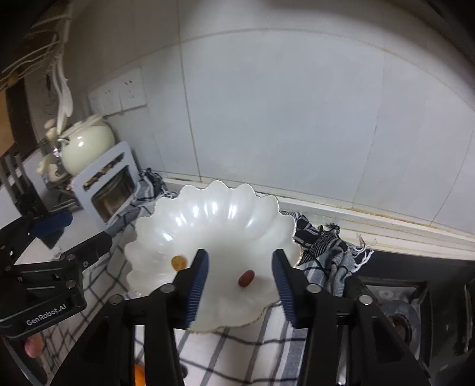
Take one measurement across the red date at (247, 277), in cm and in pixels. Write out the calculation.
Actual size ≈ 3.2 cm
Endpoints: (239, 286), (254, 271)
Size in pixels = sqrt((254 - 239)^2 + (286 - 271)^2) = 21 px
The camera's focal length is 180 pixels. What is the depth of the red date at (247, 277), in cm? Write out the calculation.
Distance = focal length * actual size / size in pixels = 180 * 3.2 / 21 = 27.4 cm
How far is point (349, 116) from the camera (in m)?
0.224
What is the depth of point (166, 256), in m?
0.308
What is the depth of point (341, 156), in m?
0.273
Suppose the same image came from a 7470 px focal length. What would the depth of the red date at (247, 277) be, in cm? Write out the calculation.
Distance = focal length * actual size / size in pixels = 7470 * 3.2 / 21 = 1138.3 cm
